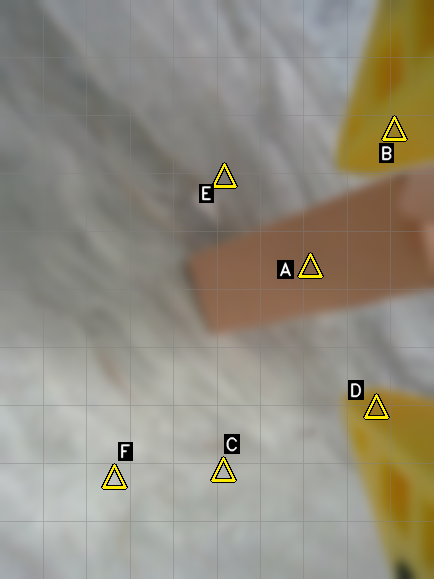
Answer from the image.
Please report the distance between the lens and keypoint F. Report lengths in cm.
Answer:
Approx. 12.5 centimeters.
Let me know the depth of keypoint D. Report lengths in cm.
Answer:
Approx. 8.4 centimeters.
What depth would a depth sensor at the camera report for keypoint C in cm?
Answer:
Approx. 16.2 centimeters.
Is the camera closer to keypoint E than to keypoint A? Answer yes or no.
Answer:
No.
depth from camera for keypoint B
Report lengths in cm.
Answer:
Approx. 6.8 centimeters.
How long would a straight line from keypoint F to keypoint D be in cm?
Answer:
Approx. 9.2 centimeters.
